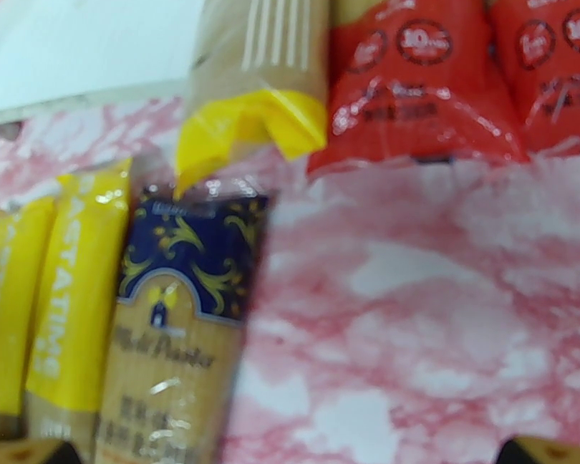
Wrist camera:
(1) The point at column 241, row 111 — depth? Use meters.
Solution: 0.17 meters
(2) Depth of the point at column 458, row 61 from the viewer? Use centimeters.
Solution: 16 centimeters
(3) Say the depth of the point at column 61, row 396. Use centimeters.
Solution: 24 centimeters
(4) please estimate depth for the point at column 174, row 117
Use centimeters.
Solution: 32 centimeters
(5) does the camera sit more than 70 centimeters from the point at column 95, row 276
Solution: no
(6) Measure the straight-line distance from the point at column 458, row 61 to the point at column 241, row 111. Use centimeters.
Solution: 8 centimeters
